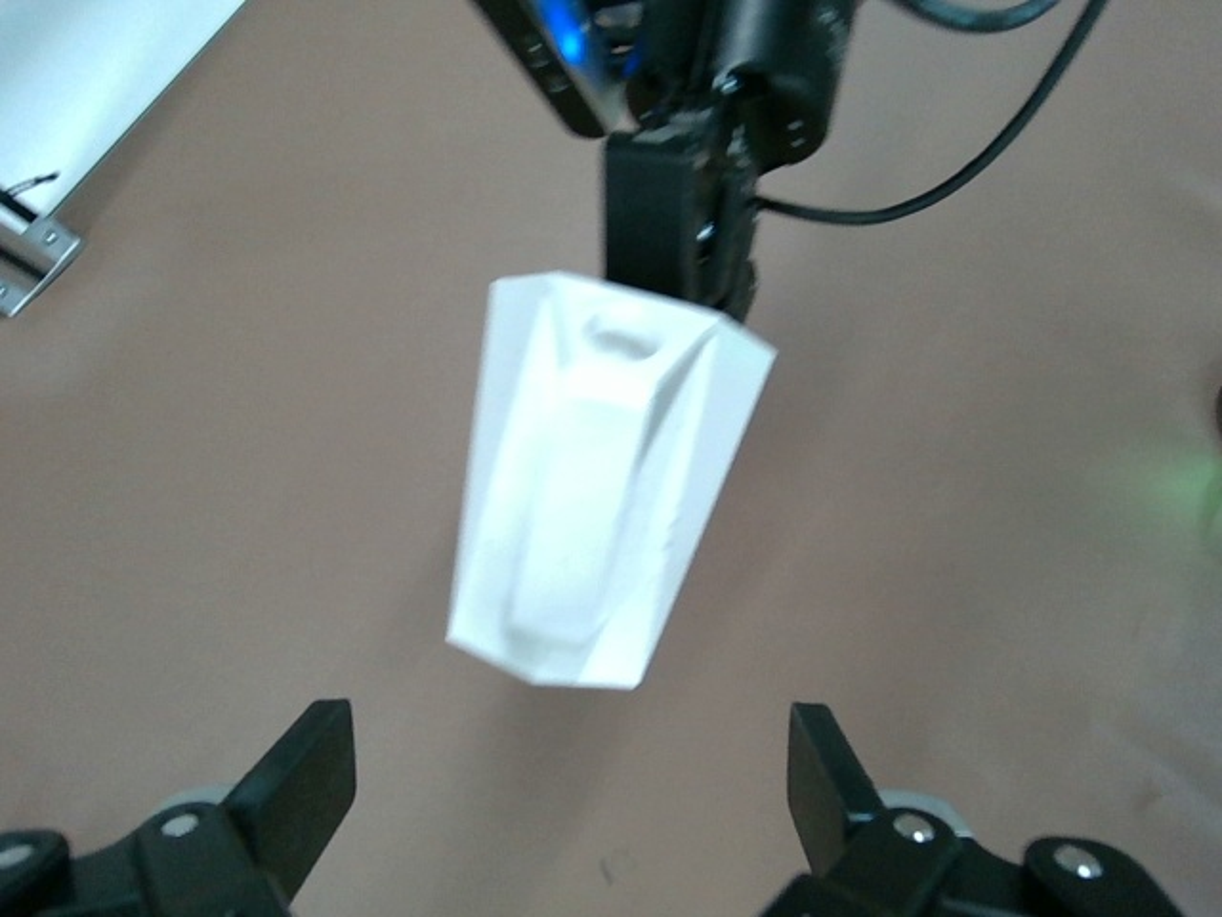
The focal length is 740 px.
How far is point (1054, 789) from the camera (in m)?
0.612
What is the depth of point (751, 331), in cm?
65.0
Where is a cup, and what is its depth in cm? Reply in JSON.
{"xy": [600, 488], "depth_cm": 22.2}
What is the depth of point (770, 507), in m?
0.627
